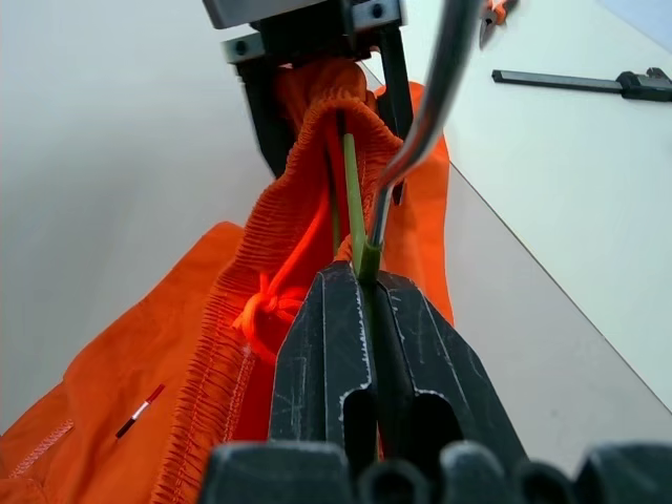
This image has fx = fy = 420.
The depth of the spot at pixel (x=187, y=387) is 12 cm.
From where the picture was taken, the spot at pixel (x=91, y=413) is about 23 cm away.
The spot at pixel (x=491, y=389) is at a depth of 6 cm.
The camera sees the spot at pixel (x=249, y=240) at a depth of 14 cm.
